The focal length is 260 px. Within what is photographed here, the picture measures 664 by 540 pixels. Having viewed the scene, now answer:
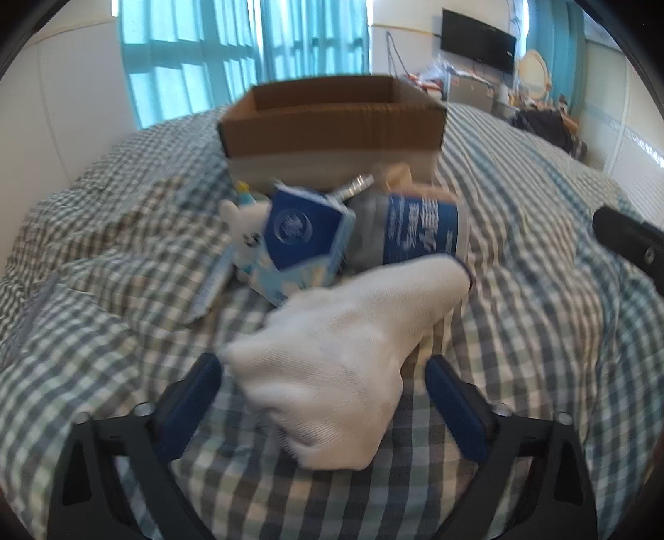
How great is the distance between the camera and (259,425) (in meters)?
0.116

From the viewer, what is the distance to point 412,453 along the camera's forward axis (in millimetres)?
98

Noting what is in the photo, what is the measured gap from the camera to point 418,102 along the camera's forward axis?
0.228 meters

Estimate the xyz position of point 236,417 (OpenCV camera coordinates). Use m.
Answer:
(-0.046, 0.071, 0.120)

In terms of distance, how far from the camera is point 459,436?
0.070 m

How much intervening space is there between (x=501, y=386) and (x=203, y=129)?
25.11 inches

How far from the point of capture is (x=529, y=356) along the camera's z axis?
0.119 m

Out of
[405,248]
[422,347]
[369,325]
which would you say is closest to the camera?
[369,325]

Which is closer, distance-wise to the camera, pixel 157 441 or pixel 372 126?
pixel 157 441

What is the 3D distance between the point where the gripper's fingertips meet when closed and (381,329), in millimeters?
40

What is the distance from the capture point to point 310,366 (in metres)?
0.085

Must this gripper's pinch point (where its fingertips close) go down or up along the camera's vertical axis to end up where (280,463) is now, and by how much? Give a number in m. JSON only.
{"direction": "down", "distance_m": 0.053}

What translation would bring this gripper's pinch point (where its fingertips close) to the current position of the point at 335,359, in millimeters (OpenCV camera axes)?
(5, -9, -43)

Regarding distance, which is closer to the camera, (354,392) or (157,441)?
(157,441)

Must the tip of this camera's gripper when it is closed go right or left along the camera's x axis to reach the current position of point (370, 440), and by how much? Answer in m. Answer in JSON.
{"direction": "right", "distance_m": 0.019}

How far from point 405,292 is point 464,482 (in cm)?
10.2

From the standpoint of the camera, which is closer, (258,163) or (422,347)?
(422,347)

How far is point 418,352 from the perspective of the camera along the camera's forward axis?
13.8 cm

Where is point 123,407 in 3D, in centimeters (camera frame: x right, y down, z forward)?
(-12.7, 7.8, 11.2)

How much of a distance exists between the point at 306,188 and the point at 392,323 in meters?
0.181

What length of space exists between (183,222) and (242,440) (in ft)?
0.701

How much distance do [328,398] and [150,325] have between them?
0.514ft

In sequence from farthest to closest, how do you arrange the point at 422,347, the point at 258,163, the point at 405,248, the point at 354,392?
the point at 258,163 → the point at 405,248 → the point at 422,347 → the point at 354,392

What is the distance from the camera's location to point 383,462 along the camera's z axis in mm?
98

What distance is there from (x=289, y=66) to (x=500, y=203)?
7.433 ft

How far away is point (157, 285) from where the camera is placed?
184 millimetres

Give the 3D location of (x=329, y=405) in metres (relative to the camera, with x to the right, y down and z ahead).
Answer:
(0.002, 0.040, 0.078)
